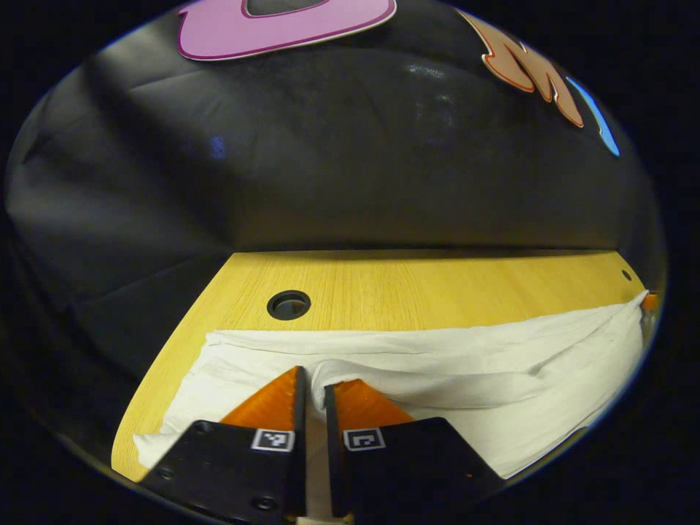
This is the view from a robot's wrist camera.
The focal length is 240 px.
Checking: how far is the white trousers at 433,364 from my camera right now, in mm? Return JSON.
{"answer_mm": 181}

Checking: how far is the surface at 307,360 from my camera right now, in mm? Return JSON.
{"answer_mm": 194}

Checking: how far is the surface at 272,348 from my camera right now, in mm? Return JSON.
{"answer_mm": 205}

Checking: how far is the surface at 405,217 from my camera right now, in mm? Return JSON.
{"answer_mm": 331}

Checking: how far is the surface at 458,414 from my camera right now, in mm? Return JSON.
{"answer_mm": 129}

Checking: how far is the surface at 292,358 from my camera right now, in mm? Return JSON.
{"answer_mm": 194}

